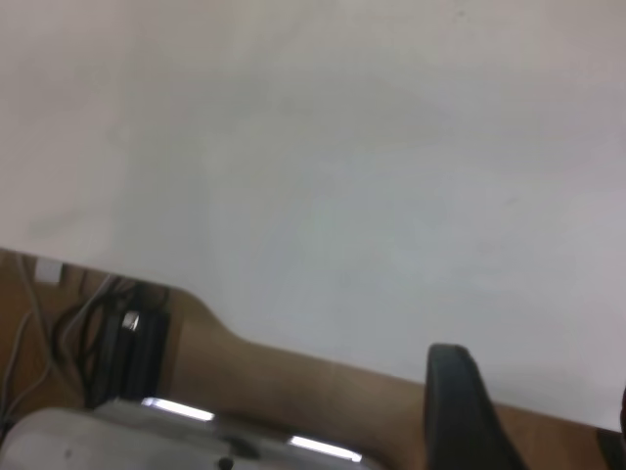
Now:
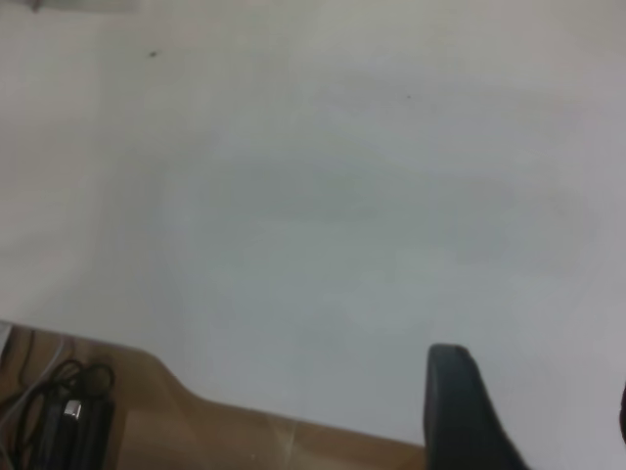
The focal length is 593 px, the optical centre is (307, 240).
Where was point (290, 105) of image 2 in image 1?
[332, 29]
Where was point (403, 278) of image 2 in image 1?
[450, 221]
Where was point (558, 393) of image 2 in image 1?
[611, 344]
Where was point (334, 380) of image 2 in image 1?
[373, 325]
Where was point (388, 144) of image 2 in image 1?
[439, 72]
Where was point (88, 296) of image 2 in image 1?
[128, 234]
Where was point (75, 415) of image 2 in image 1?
[133, 327]
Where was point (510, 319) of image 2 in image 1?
[564, 266]
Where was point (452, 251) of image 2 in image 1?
[504, 192]
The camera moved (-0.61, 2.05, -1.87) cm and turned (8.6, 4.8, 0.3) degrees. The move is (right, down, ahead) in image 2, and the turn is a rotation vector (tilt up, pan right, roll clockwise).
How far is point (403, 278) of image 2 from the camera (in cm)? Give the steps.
Same point in image 1: (450, 221)
Lens distortion: small
Corrected for the turn = (450, 221) rotated by (-8.6, -4.8, -0.3) degrees = (399, 309)
Disparity in y = 309 − 278 = 31 px
Pixels from centre = 309 − 240 = 69 px
Depth = (focal length × move down − pixels from centre × move ahead) ÷ disparity = (593 × 2.05 − 69 × (-1.87)) ÷ 31 = (1215.65 − (-129.03)) ÷ 31 = 1344.68 ÷ 31 = 43.4 cm
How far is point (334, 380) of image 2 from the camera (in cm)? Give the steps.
Same point in image 1: (373, 325)
Lens distortion: small
Corrected for the turn = (373, 325) rotated by (-8.6, -4.8, -0.3) degrees = (325, 418)
Disparity in y = 418 − 380 = 38 px
Pixels from centre = 418 − 240 = 178 px
Depth = (focal length × move down − pixels from centre × move ahead) ÷ disparity = (593 × 2.05 − 178 × (-1.87)) ÷ 38 = (1215.65 − (-332.86)) ÷ 38 = 1548.51 ÷ 38 = 40.8 cm
